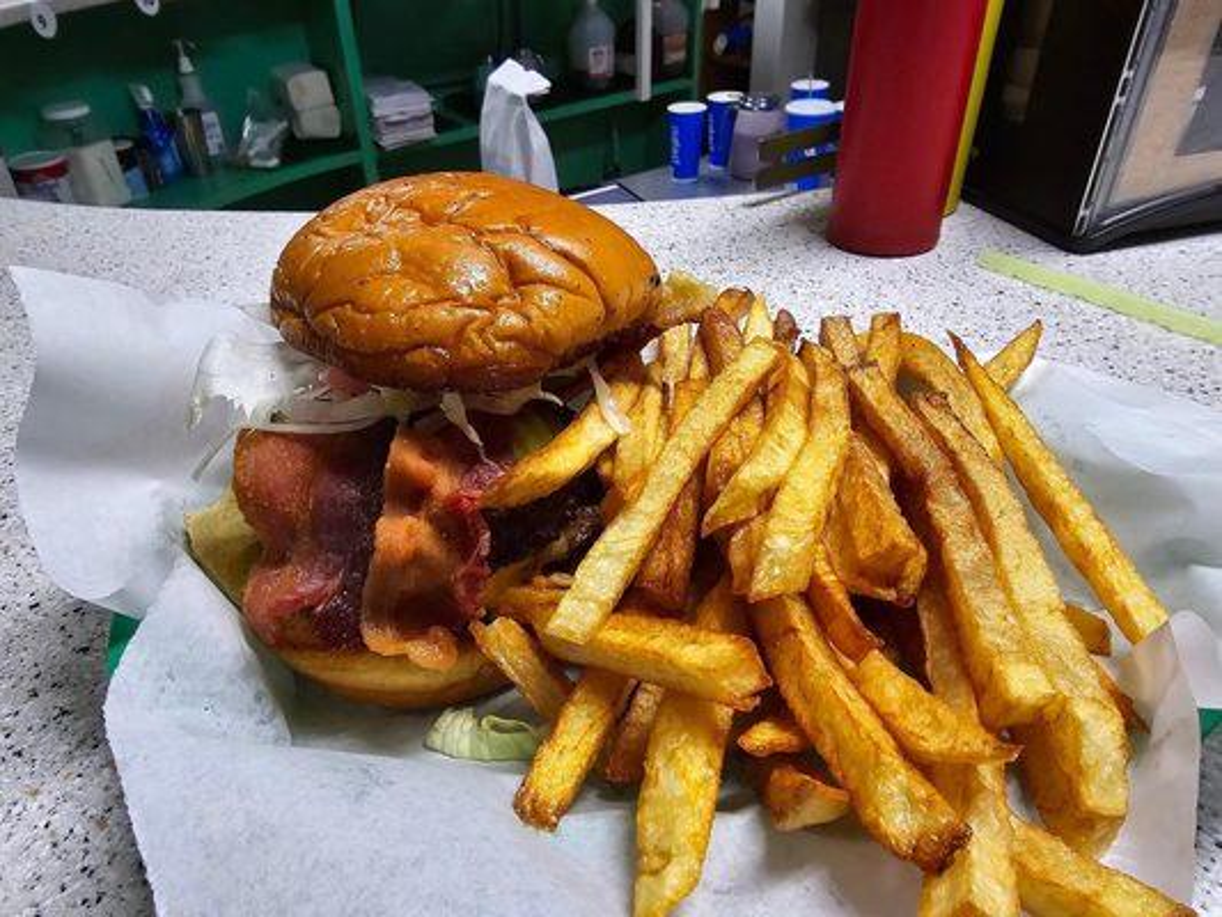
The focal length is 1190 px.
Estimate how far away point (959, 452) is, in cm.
33.1
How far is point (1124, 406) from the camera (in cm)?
36.8
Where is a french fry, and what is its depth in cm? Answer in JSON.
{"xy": [954, 549], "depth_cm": 30.3}
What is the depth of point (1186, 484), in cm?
33.5
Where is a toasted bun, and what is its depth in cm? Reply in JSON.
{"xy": [459, 283], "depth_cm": 32.5}
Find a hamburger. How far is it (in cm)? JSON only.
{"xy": [423, 466], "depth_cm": 32.9}
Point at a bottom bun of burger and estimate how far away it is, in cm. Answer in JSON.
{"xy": [397, 677], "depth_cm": 32.6}
